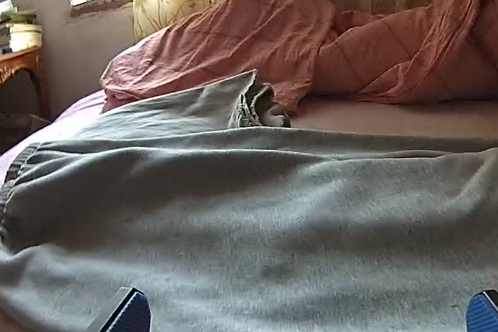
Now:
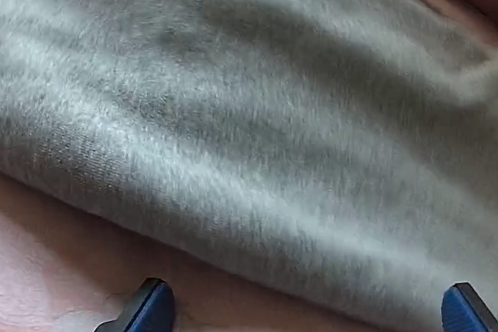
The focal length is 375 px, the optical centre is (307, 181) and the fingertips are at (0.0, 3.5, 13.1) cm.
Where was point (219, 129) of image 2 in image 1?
[318, 310]
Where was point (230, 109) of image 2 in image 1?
[320, 297]
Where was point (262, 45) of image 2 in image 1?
[323, 251]
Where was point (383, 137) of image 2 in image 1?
[421, 268]
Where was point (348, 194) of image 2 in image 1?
[408, 313]
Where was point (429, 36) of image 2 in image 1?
[429, 178]
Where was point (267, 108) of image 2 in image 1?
[341, 286]
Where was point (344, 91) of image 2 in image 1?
[384, 254]
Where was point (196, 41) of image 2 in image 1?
[284, 266]
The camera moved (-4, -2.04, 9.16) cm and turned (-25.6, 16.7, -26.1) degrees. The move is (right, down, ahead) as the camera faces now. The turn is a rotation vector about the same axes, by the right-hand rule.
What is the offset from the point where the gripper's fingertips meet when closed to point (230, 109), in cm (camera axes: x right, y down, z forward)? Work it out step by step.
Match in image 1: (320, 297)
Lens distortion: small
Without the rotation = (320, 297) rotated by (25.6, -16.7, 26.1) degrees = (197, 100)
Parallax in x = 197 - 230 = -33 px
Pixels from centre = 197 - 307 = -110 px
Depth = (focal length · move right - pixels from centre · move ahead) / parallax = (375 · (-4) - (-110) · 9.16) / (-33) = (-1500 - (-1007.6)) / (-33) = -492.4 / (-33) = 14.9 cm
Right of the camera = (x - centre x) · depth / focal length = (230 - 307) · 14.9 / 375 = -3.1 cm
Down from the camera = (y - centre y) · depth / focal length = (109 - 181) · 14.9 / 375 = -2.9 cm
From the fingertips = (right, down, depth) - fingertips = (-3.1, -2.9, 14.9) - (0.0, 3.5, 13.1) = (-3.1, -6.4, 1.8) cm
Between the fingers? no
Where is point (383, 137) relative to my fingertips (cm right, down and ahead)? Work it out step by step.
Match in image 1: (421, 268)
Lens distortion: small
Without the rotation = (421, 268) rotated by (25.6, -16.7, 26.1) degrees = (300, 117)
Parallax in x = 300 - 383 = -83 px
Pixels from centre = 300 - 307 = -7 px
Depth = (focal length · move right - pixels from centre · move ahead) / parallax = (375 · (-4) - (-7) · 9.16) / (-83) = (-1500 - (-64.12)) / (-83) = -1435.88 / (-83) = 17.3 cm
Right of the camera = (x - centre x) · depth / focal length = (383 - 307) · 17.3 / 375 = 3.5 cm
Down from the camera = (y - centre y) · depth / focal length = (137 - 181) · 17.3 / 375 = -2.0 cm
From the fingertips = (right, down, depth) - fingertips = (3.5, -2.0, 17.3) - (0.0, 3.5, 13.1) = (3.5, -5.5, 4.2) cm
Between the fingers? no
